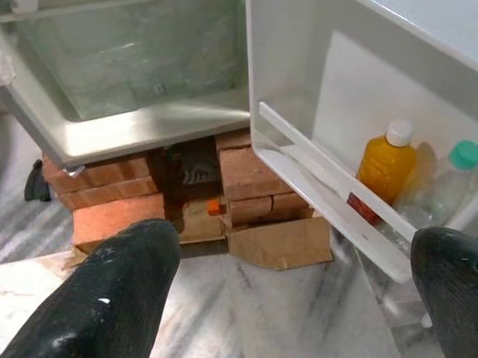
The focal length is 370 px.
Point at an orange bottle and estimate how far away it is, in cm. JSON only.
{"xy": [389, 161], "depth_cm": 44.3}
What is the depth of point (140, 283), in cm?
7.4
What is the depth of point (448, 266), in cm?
8.2
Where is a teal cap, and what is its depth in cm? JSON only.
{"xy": [465, 157], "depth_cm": 37.3}
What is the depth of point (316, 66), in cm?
50.8
